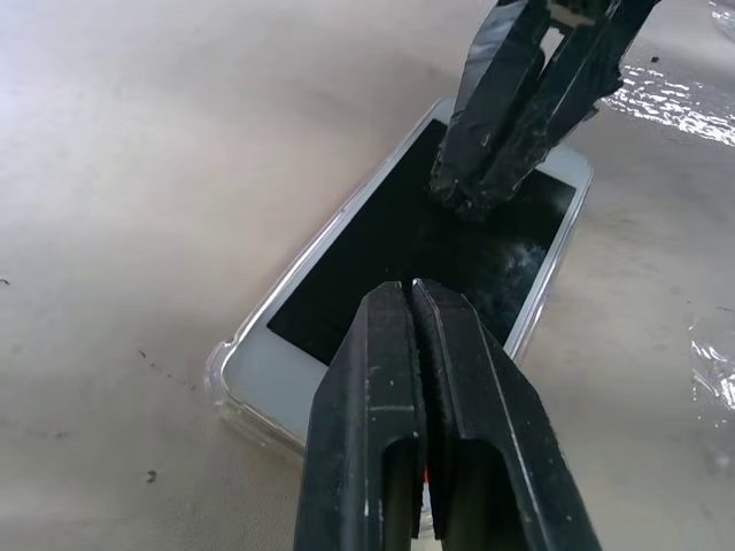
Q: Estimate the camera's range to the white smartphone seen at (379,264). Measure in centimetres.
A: approximately 12.1 cm
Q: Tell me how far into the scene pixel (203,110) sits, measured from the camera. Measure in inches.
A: approximately 6.0 in
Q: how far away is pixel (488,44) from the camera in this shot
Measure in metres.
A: approximately 0.121 m
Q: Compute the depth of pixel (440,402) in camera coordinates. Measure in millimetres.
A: approximately 61 mm
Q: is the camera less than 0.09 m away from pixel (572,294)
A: nope
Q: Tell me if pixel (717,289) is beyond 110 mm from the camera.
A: yep
